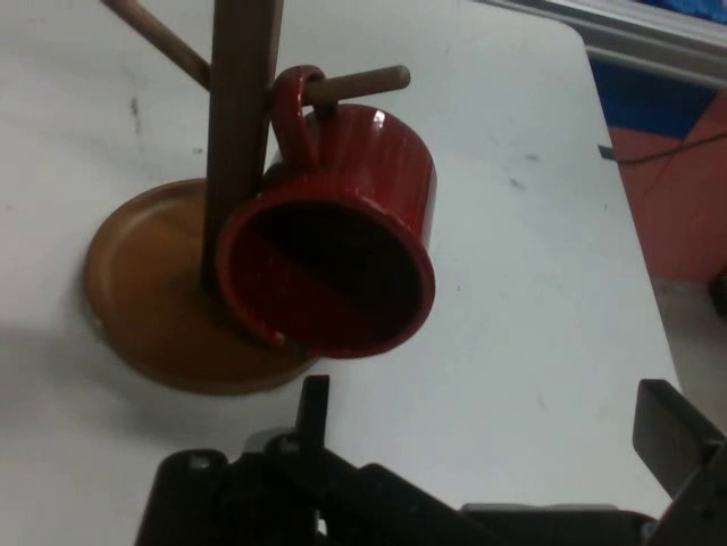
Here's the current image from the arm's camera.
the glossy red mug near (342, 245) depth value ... 15.2 in
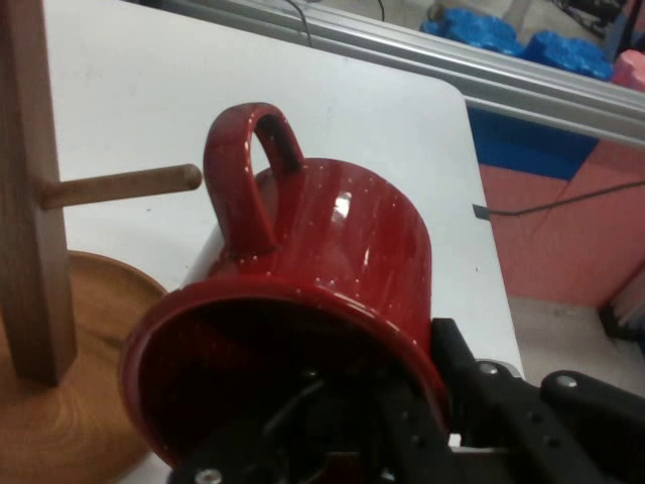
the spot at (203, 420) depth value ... 7.0 in
